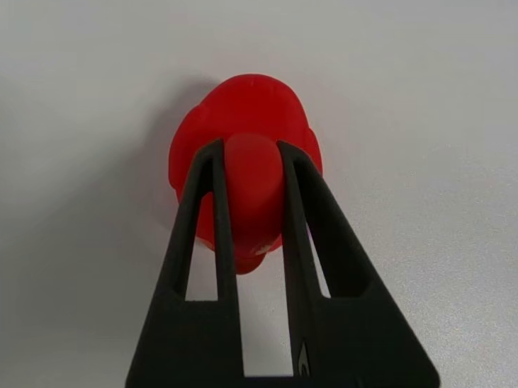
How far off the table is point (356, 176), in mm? 0 mm
